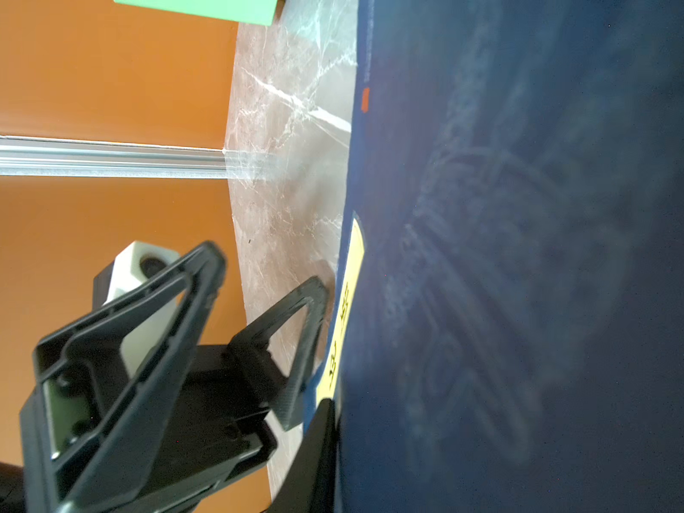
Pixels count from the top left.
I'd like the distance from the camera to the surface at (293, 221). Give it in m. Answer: approx. 0.237 m
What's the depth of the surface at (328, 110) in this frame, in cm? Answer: approx. 16.1 cm
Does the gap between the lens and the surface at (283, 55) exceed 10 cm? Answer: yes
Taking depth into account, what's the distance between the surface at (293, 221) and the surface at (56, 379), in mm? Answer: approx. 158 mm
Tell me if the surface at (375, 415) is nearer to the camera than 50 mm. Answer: no
